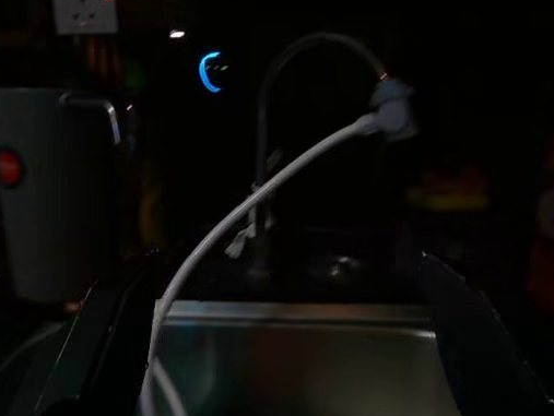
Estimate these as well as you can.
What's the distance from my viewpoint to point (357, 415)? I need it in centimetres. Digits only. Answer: 53.1
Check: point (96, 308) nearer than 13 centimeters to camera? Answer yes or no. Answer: Yes.
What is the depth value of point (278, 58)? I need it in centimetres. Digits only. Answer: 49.0
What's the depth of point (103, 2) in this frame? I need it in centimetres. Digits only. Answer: 54.3
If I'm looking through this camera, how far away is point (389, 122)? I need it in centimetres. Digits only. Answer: 41.7
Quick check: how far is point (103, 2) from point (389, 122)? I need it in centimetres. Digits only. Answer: 39.3
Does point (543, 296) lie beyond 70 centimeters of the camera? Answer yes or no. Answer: No.
